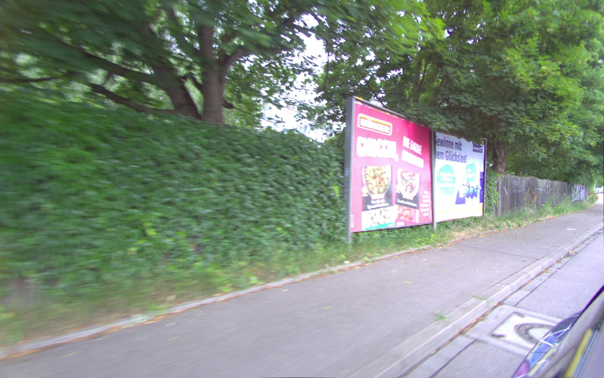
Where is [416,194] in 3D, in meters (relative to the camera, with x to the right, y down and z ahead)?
(3.08, 0.22, 8.10)

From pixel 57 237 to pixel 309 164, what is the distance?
152 inches

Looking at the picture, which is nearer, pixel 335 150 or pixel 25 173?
pixel 25 173

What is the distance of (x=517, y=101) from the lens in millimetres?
6807

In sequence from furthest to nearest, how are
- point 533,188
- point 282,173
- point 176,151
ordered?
point 533,188 → point 282,173 → point 176,151

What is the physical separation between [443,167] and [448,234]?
7.04 ft

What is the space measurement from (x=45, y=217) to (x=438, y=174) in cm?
881

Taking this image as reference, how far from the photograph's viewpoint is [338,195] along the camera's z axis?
625 centimetres

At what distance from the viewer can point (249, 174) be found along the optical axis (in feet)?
16.1

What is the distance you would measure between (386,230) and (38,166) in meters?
6.28

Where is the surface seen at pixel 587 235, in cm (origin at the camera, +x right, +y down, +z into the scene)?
(880, 147, 950)

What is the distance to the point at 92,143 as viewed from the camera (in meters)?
3.37

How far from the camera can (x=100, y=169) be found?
3.42 meters

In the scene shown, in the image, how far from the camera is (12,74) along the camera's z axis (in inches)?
185

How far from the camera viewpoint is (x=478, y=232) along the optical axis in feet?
29.3

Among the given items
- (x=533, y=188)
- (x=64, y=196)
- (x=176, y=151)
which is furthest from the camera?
(x=533, y=188)

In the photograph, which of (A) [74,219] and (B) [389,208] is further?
(B) [389,208]

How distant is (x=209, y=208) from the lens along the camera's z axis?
442 centimetres

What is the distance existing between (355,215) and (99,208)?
4512 millimetres

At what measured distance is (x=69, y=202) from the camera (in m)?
3.23

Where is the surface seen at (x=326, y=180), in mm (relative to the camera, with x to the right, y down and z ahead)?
(548, -103, 6086)

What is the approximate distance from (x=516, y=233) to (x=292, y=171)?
7742 millimetres
